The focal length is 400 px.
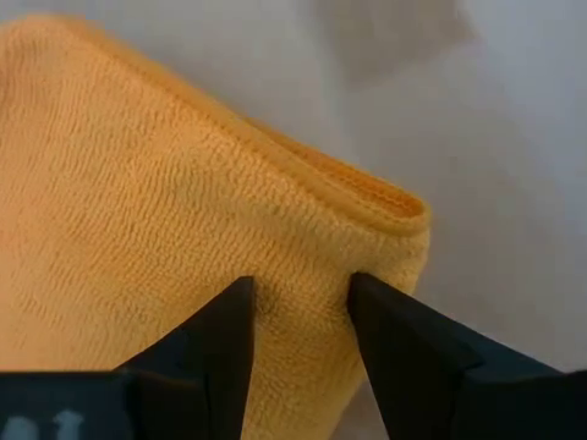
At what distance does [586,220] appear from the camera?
0.095 metres

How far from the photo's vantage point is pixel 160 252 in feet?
0.354

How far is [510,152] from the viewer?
0.322ft

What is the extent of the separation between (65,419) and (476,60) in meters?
0.110

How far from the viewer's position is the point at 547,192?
9.6cm

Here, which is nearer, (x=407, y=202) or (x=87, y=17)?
(x=407, y=202)

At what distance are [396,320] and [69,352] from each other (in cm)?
9.5

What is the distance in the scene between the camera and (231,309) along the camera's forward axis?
8.1 centimetres

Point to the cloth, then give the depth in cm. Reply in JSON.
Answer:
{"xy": [116, 246], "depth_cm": 10.9}

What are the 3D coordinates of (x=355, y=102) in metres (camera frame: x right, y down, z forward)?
(0.016, -0.031, 0.104)

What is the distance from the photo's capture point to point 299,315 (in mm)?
105

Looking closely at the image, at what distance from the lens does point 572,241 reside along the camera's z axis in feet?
0.311

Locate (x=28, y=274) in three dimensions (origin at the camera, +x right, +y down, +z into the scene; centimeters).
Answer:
(-8.0, 1.6, 11.3)

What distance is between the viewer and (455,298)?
0.320ft

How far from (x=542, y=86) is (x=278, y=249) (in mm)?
75

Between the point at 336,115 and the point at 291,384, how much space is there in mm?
73

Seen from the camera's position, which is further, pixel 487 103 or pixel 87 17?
pixel 87 17
